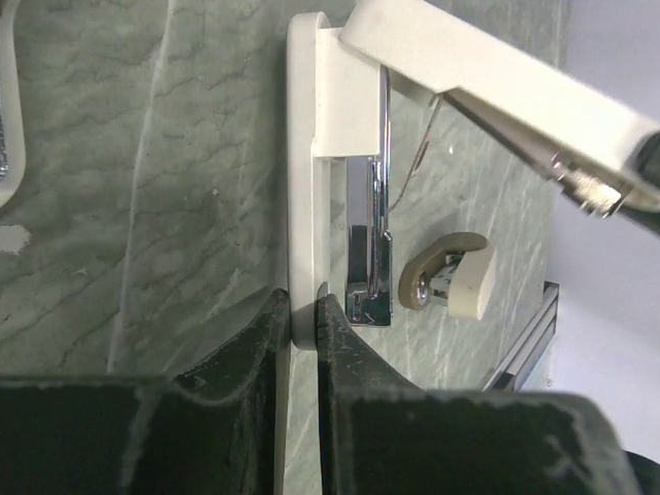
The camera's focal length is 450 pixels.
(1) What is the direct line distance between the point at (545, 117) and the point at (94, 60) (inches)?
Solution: Around 4.5 in
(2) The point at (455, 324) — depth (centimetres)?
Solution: Around 30.8 cm
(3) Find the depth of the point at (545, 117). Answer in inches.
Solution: Around 4.6 in
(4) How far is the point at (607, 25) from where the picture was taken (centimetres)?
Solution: Around 44.9 cm
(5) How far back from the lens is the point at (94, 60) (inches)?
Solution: Around 4.1 in
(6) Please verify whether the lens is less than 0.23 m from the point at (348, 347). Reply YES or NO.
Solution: YES
